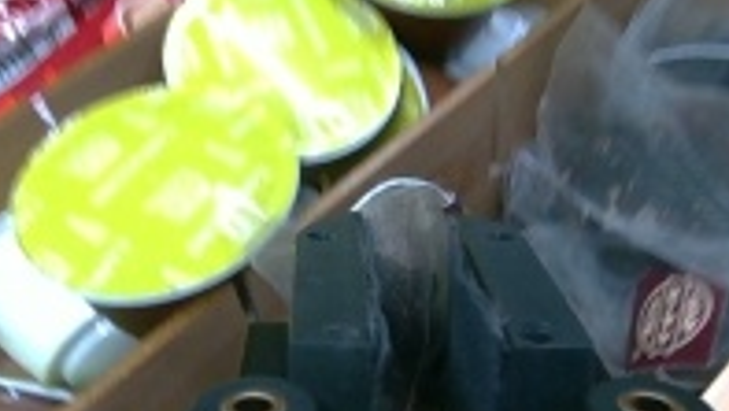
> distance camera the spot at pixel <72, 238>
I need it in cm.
Roughly 13.7 centimetres.
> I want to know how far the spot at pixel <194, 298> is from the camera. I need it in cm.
Somewhere near 13.5 centimetres.
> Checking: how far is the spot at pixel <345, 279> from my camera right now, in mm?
It's roughly 90 millimetres from the lens.
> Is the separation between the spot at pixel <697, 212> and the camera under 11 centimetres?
no
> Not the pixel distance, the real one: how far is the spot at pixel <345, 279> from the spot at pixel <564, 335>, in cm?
It's about 2.5 centimetres.
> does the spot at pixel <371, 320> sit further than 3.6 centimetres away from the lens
yes
